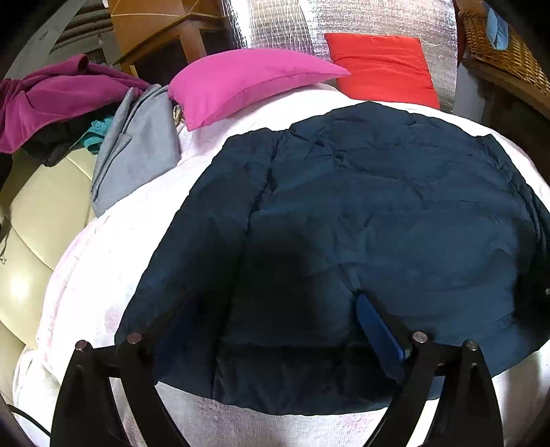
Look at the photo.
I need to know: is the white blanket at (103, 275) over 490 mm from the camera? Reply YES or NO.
NO
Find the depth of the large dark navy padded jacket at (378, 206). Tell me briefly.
Around 133 mm.
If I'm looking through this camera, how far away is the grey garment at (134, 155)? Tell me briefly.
I'd estimate 404 mm.
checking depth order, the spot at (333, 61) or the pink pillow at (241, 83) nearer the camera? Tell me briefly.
The pink pillow at (241, 83) is in front.
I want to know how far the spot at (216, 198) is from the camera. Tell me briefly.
It's about 181 mm away.
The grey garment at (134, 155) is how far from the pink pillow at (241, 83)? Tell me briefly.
It's about 302 mm.
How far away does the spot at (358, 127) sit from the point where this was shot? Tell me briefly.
Depth: 189 mm.
